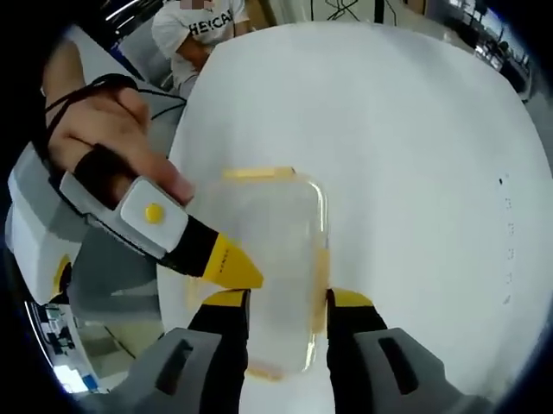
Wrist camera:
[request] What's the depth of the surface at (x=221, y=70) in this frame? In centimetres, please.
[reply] 30cm.
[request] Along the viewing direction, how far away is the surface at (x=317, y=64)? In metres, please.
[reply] 0.25m.
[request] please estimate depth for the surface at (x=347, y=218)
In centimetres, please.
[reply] 19cm.
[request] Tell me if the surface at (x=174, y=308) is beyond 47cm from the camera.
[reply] No.
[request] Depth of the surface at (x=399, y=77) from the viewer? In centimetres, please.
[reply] 21cm.
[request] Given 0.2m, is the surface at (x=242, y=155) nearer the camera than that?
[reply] No.
